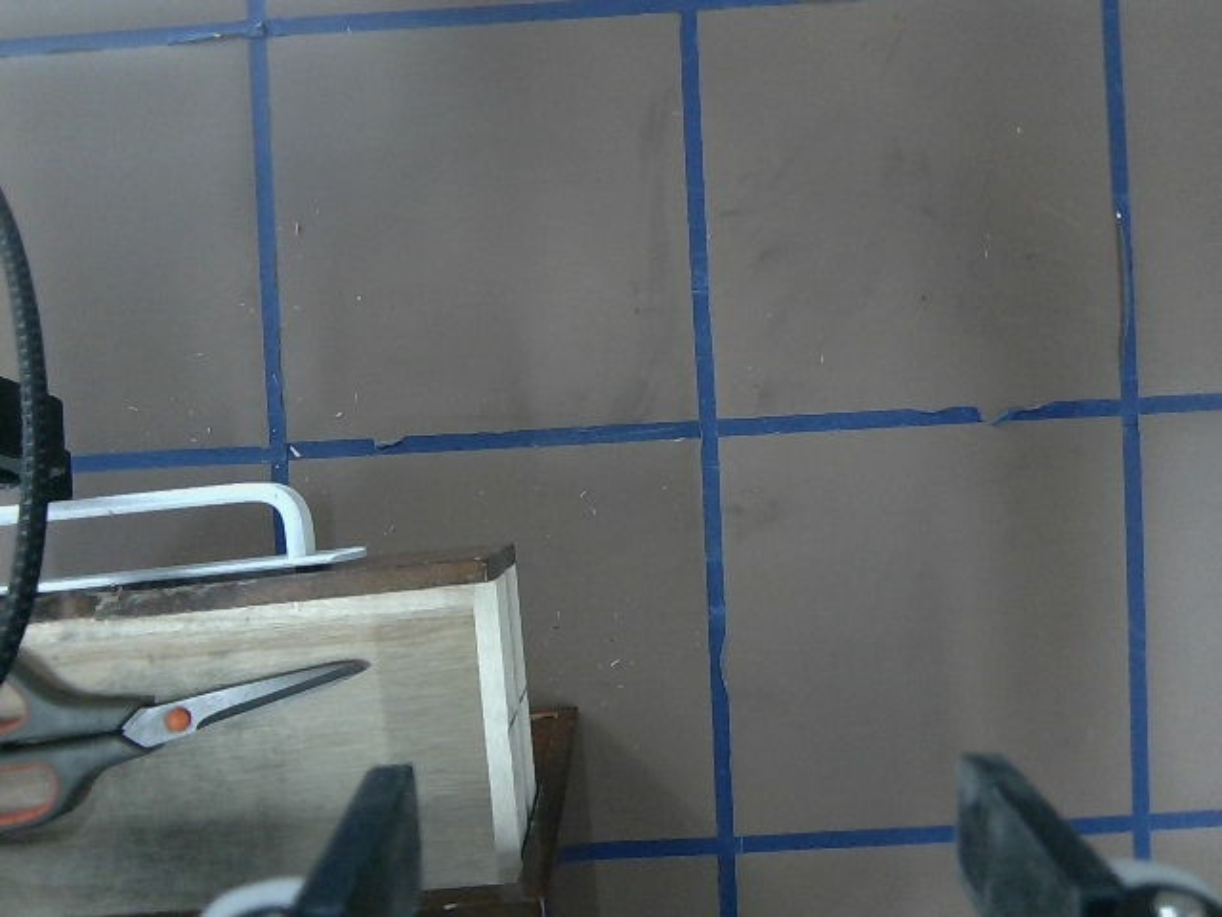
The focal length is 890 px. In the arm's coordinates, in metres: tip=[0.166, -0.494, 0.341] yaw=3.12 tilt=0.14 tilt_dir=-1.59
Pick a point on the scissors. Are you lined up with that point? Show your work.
Scissors: pixel (65, 736)
Where the gripper would land: (643, 586)
Gap right in the image ≈ -0.222 m
Gap up in the image ≈ -0.033 m
Image right, in the arm's axes = (cos(yaw), sin(yaw)) = (cos(3.12), sin(3.12)) = (-1.000, 0.022)
Image up, in the arm's axes = (-sin(yaw), cos(yaw)) = (-0.022, -1.000)
Move = gap right × image right + gap up × image up = -0.222 × (-1.000, 0.022) + (-0.033) × (-0.022, -1.000) = (0.223, 0.028) m
Goal = tip + move = (0.166, -0.494) + (0.223, 0.028) = (0.389, -0.466) m
Length of the move = √(0.223² + 0.028²) = 0.225 m
Lined up (within 0.02 m)? 0.225 ≥ 0.02, so no
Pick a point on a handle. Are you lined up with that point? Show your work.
Handle: pixel (48, 778)
Where the gripper would land: (643, 586)
Gap right in the image ≈ -0.228 m
Gap up in the image ≈ -0.048 m
Image right, in the arm's axes = (cos(yaw), sin(yaw)) = (cos(3.12), sin(3.12)) = (-1.000, 0.022)
Image up, in the arm's axes = (-sin(yaw), cos(yaw)) = (-0.022, -1.000)
Move = gap right × image right + gap up × image up = -0.228 × (-1.000, 0.022) + (-0.048) × (-0.022, -1.000) = (0.229, 0.043) m
Goal = tip + move = (0.166, -0.494) + (0.229, 0.043) = (0.395, -0.451) m
Length of the move = √(0.229² + 0.043²) = 0.233 m
Lined up (within 0.02 m)? 0.233 ≥ 0.02, so no
